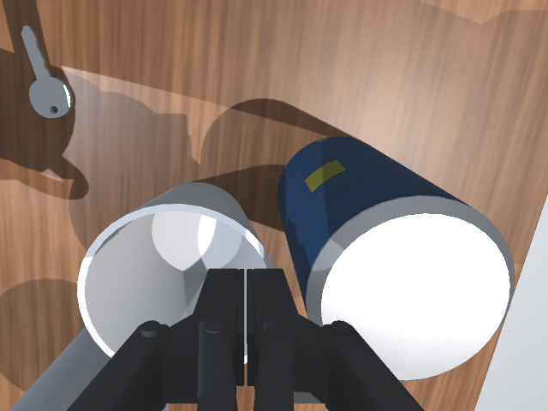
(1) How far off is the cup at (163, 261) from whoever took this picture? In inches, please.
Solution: 9.8 in.
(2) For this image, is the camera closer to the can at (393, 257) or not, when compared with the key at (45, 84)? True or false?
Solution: True.
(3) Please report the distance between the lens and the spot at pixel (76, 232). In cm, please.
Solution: About 24.6 cm from the camera.
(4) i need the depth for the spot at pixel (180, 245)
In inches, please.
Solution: The spot at pixel (180, 245) sits about 9.8 in away.
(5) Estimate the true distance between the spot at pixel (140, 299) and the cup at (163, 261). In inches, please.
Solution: Looks like 1.5 in.
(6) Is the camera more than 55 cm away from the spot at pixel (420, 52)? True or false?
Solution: False.
